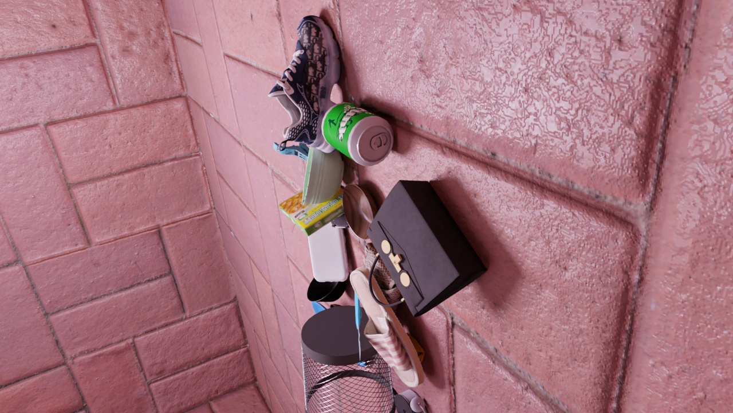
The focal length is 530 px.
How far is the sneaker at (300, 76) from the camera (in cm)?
102.4
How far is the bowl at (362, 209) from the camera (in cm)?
108.0
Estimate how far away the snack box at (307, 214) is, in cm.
119.3
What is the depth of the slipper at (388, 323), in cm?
106.0
